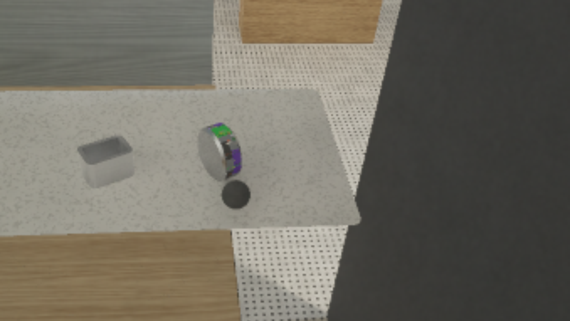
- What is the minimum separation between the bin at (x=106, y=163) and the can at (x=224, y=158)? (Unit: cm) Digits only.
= 10.0
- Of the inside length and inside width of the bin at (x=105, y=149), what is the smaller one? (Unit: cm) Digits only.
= 3.8
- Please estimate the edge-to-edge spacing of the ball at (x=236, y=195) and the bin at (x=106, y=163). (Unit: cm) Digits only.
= 14.8
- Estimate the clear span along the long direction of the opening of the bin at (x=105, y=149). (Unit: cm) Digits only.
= 6.0
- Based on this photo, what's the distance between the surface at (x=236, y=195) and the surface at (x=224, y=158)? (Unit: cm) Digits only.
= 6.0
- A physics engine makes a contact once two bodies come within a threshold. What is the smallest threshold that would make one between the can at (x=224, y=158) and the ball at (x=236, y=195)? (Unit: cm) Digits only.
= 1.5
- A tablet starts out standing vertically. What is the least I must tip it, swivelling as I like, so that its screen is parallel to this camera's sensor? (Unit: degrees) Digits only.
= 38
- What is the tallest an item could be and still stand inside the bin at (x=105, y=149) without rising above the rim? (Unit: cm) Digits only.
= 3.9
